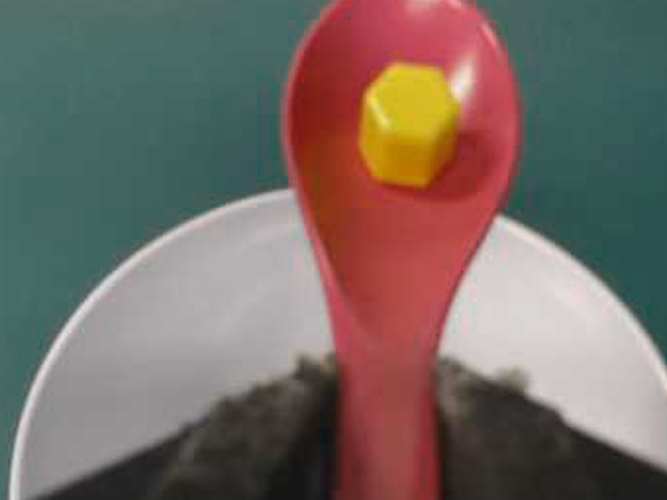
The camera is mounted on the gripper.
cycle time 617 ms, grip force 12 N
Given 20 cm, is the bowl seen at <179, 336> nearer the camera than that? nope
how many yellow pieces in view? There is one yellow piece.
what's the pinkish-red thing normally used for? It's a spoon, normally used for scooping up and eating food.
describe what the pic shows A pinkish-red spoon with a yellow hexagonal block in it is held between dark gripper jaws, over a round white dish on a green surface.
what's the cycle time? The cycle time is 617 ms.
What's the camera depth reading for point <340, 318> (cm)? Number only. 15.0
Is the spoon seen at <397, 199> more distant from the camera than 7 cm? yep
